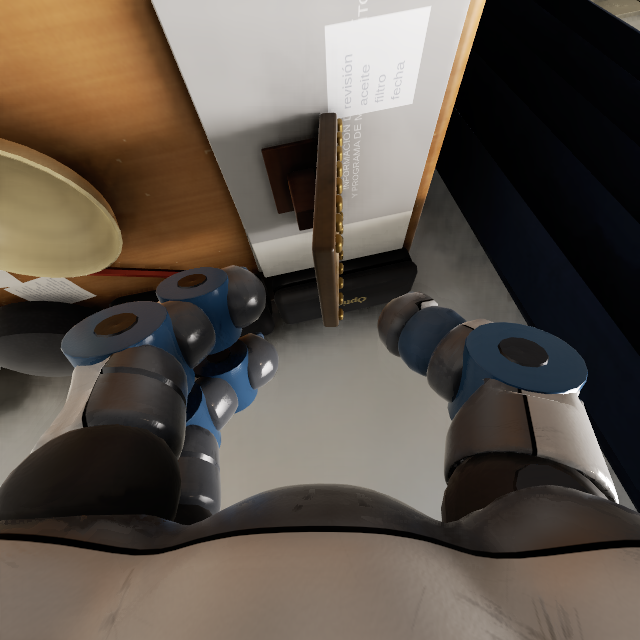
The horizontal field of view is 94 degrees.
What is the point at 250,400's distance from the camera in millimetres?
115

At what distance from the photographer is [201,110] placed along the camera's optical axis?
0.154 metres

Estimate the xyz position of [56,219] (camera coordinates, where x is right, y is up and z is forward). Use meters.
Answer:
(-0.178, 0.068, 0.199)

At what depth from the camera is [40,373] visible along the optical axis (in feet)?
0.943

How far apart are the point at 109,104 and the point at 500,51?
45.1 cm

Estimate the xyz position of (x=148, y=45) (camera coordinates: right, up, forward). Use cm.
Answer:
(-8.0, 12.9, 13.8)

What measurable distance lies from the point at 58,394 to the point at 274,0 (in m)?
0.423

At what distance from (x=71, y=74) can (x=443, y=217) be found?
1.324ft

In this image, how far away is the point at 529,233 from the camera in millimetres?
230

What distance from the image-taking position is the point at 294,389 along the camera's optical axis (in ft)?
1.067

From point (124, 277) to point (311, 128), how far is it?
21.1cm

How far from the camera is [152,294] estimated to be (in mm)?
286

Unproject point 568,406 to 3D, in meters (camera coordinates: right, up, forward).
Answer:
(0.051, -0.018, 0.061)

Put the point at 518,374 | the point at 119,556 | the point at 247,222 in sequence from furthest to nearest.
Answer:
1. the point at 247,222
2. the point at 518,374
3. the point at 119,556

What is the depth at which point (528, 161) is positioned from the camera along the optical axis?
290 mm

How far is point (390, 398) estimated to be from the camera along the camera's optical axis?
1.027 feet

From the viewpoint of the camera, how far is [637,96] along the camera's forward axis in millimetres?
293

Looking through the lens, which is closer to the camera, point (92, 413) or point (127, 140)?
point (92, 413)

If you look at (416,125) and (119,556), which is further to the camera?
(416,125)

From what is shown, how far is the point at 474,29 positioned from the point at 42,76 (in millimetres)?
221

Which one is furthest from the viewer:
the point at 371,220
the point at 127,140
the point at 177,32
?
the point at 371,220

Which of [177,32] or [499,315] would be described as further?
[499,315]

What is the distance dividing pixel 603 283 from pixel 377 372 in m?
0.208
